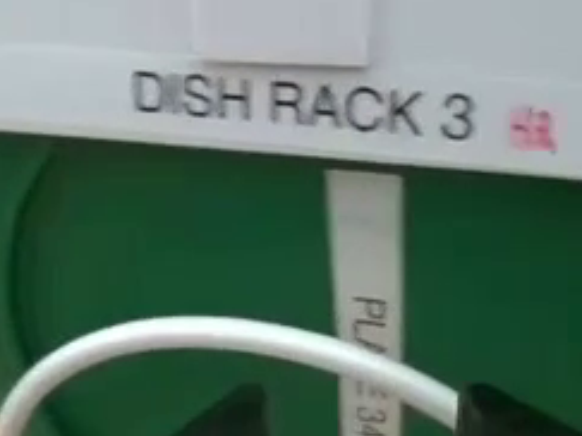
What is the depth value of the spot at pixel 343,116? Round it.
about 11 centimeters
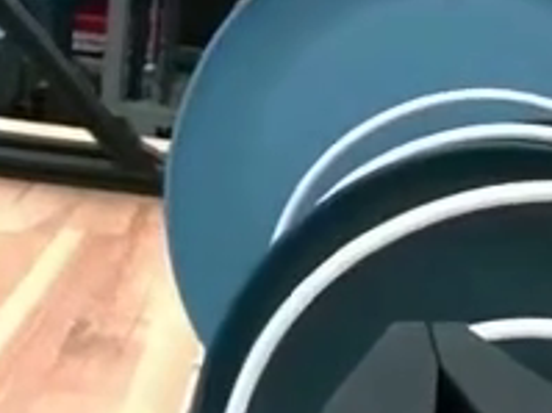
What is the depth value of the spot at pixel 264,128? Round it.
about 40 centimeters
